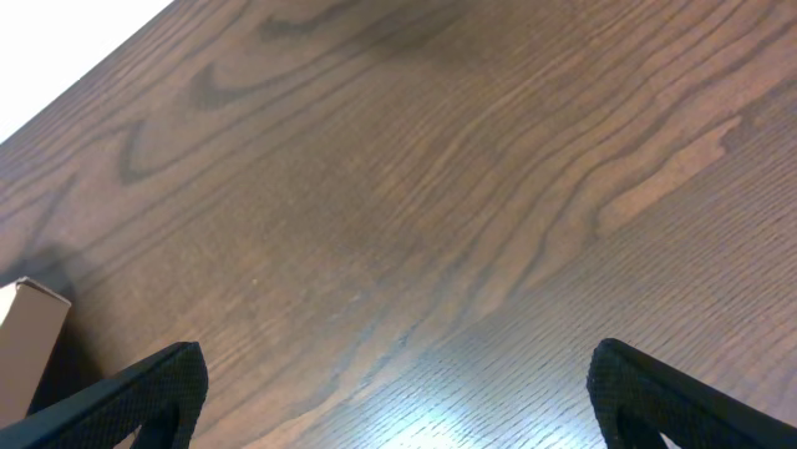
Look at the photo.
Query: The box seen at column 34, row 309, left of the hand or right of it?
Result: left
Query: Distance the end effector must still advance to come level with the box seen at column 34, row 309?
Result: about 17.4 centimetres
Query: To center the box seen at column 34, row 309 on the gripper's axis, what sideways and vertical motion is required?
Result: left 27.4 centimetres, down 11.4 centimetres
